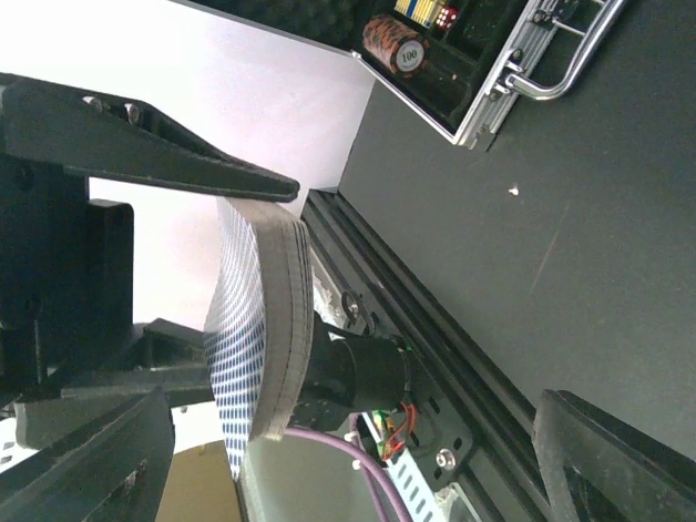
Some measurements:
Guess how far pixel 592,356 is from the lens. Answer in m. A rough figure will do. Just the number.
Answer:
0.25
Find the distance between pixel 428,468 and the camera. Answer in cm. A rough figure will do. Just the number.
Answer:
35
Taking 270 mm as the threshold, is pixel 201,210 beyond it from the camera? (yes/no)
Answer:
Yes
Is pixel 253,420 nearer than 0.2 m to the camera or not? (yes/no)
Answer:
Yes
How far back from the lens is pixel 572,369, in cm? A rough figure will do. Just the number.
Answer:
26
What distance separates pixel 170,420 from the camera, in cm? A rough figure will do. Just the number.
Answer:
9
